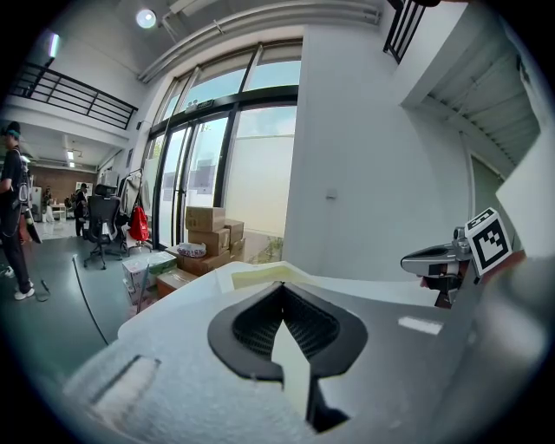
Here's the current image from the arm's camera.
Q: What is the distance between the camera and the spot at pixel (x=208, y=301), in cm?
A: 32.6
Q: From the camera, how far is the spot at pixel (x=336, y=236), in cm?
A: 106.7
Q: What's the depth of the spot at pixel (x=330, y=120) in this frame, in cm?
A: 102.6
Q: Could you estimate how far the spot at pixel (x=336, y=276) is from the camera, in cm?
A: 107.4
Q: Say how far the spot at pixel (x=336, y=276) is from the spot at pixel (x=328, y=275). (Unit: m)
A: 0.073
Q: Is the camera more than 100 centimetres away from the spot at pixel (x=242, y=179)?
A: Yes
